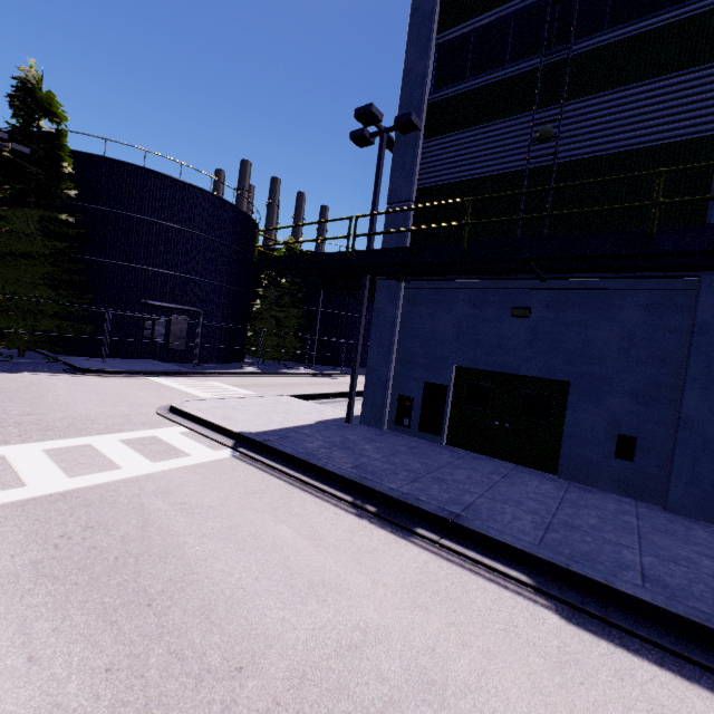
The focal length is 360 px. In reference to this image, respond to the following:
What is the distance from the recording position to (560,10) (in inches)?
368

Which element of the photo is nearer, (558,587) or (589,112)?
(558,587)

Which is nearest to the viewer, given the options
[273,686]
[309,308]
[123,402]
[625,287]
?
[273,686]

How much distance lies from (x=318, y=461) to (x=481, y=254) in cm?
554

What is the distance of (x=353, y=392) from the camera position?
472 inches

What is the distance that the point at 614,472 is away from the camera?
817 centimetres

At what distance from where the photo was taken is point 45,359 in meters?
19.0

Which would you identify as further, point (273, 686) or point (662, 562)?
point (662, 562)

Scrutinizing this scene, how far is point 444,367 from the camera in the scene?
35.2ft

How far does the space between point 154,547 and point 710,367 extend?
10.3 meters

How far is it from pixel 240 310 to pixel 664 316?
27.8m

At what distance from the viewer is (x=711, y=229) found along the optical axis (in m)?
5.22

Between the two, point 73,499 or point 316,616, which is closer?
point 316,616

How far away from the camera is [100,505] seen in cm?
552

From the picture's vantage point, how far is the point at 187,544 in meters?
4.81

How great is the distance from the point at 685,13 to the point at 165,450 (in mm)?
15041

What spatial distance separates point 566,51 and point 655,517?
11.2 metres

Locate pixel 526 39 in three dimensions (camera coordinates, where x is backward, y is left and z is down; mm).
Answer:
(-9844, -4660, -8752)

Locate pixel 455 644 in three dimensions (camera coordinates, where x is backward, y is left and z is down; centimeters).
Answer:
(-370, -102, 297)

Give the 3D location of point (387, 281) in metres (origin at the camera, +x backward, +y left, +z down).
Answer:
(-11.80, -1.01, -2.49)

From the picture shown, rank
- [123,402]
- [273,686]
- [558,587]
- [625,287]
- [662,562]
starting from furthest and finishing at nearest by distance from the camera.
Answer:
[123,402], [625,287], [662,562], [558,587], [273,686]

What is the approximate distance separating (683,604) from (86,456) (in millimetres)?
10012

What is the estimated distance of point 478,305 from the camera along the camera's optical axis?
10.2 meters
